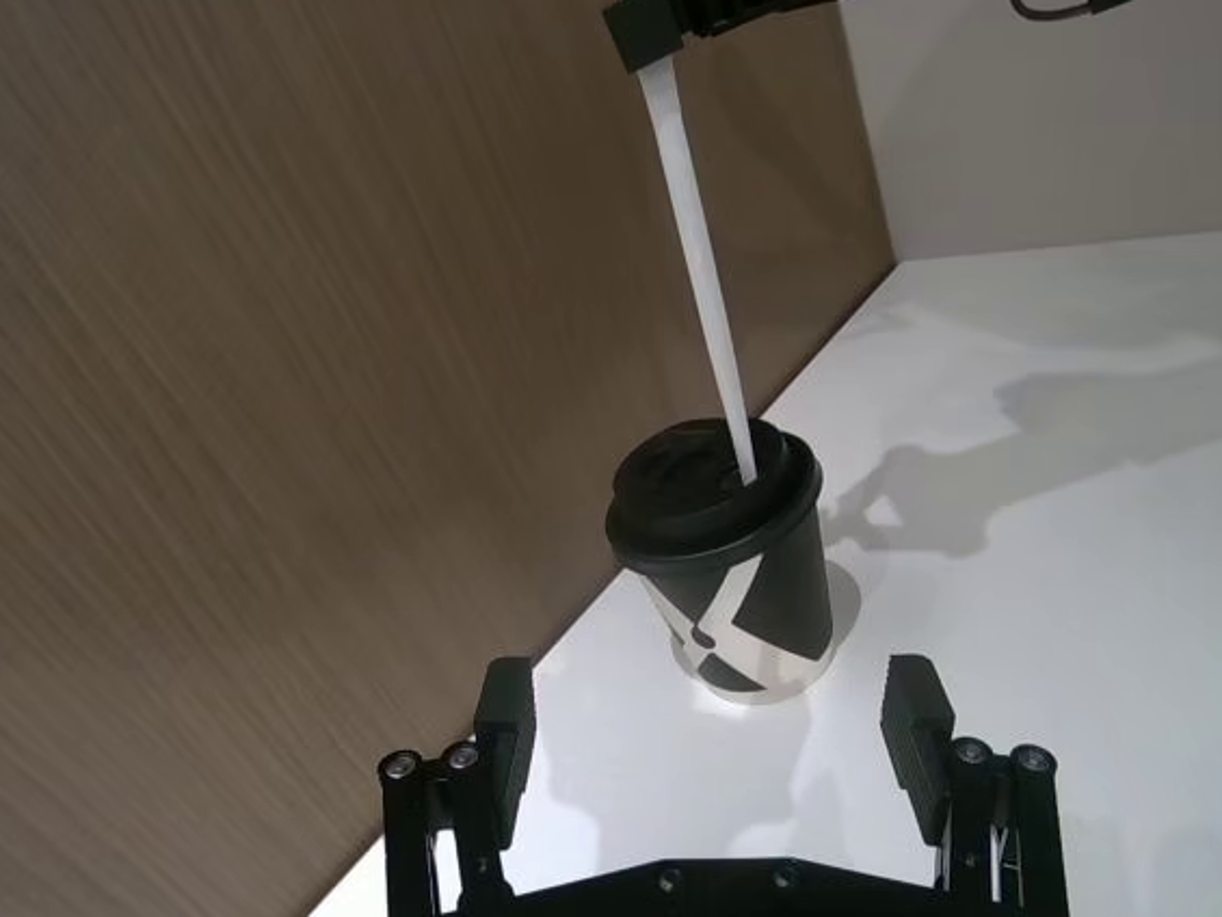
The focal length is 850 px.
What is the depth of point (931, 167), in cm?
68.9
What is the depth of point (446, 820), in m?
0.15
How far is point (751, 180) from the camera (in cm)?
57.5
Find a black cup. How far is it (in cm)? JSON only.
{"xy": [727, 559], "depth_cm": 31.6}
